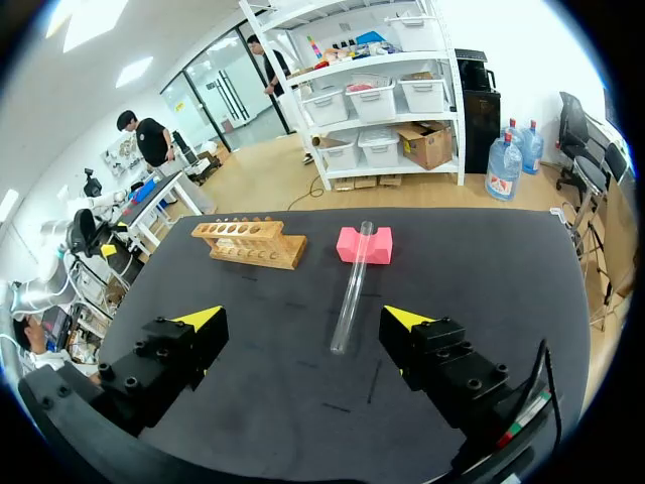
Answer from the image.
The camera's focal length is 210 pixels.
How far is the tube at 352,286 from where the picture was taken? Tell me briefly.
It's roughly 28.2 centimetres from the lens.
Is the distance from the camera to the spot at 191,169 smaller than the distance from the camera to the block at 381,246? Answer yes or no.
no
Please report how much more distance separates the camera from the spot at 441,83 than from the spot at 334,374. Tell me briefly.
It's 59.8 centimetres farther away.
Any idea how far the block at 381,246 is from the tube at 352,286? Tell me briefly.
My estimate is 7.0 centimetres.
